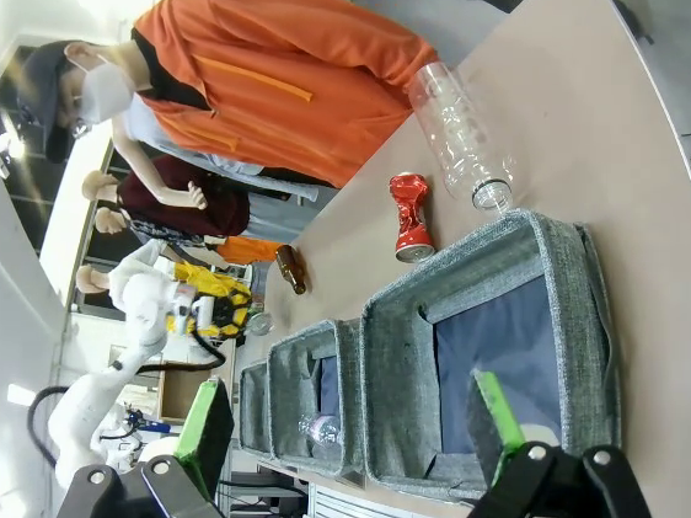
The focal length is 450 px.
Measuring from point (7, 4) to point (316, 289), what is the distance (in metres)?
4.902

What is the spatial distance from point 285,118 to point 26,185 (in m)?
4.969

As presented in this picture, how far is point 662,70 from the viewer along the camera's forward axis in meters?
1.079

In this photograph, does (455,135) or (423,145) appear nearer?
(455,135)

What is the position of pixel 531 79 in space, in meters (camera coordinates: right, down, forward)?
(0.213, -0.206, 0.451)

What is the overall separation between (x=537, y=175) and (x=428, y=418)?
305mm

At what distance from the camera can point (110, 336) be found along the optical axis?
505.5 cm

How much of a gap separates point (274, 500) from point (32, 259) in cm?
313.7

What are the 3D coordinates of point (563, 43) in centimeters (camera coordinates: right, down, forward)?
(23.9, -23.6, 40.7)

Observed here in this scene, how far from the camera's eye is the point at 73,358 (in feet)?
15.480

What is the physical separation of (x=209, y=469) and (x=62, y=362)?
19.136 feet

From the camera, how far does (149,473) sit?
8.8 cm

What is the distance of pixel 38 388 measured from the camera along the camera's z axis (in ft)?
12.625

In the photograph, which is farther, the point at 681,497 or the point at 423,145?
the point at 423,145

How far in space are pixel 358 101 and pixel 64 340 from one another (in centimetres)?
548.1

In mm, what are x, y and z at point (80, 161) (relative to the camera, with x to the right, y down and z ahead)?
(-3397, -1272, 4942)

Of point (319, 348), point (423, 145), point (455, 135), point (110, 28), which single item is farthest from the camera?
point (110, 28)

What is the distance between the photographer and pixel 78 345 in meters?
4.821

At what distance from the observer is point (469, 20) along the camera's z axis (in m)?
1.931

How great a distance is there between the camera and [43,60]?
2.118ft

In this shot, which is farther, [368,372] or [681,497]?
[368,372]

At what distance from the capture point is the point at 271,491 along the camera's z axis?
2492 mm

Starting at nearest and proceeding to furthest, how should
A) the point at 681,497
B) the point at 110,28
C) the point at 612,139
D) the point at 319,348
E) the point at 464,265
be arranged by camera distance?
the point at 681,497, the point at 612,139, the point at 464,265, the point at 319,348, the point at 110,28
